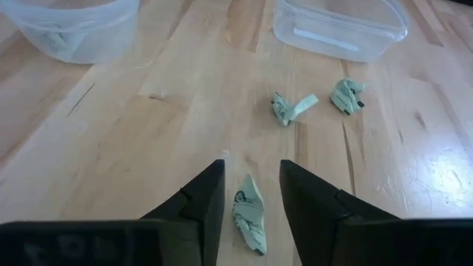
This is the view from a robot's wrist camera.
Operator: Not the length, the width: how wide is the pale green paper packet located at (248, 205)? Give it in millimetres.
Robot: 17 mm
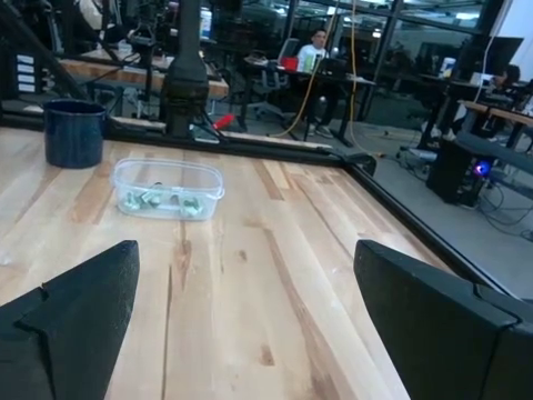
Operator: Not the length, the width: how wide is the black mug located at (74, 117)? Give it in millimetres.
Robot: 86 mm
